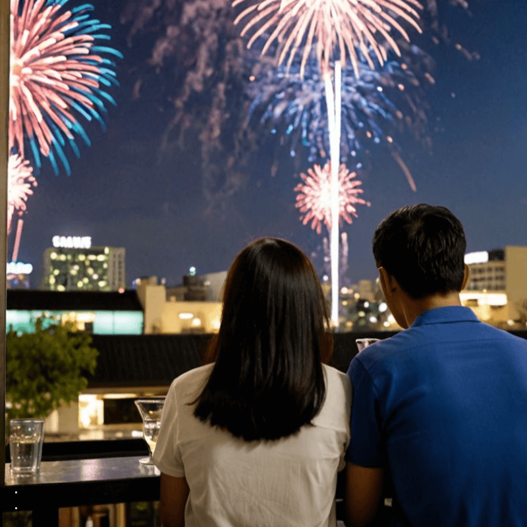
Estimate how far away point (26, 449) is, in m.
1.565
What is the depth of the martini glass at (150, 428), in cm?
164.3
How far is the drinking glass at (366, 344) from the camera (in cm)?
164.1
